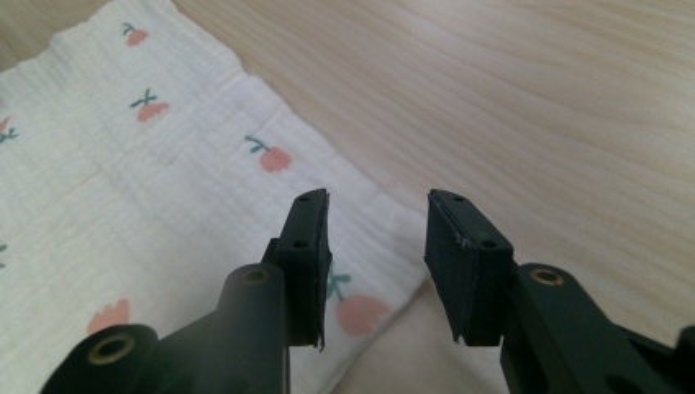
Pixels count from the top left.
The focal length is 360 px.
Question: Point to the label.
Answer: not in frame

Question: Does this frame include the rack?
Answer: no

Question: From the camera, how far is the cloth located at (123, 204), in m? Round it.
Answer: 0.16 metres

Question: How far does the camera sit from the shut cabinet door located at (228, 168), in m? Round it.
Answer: not in this picture

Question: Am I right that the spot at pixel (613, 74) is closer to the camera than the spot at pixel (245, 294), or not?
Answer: no

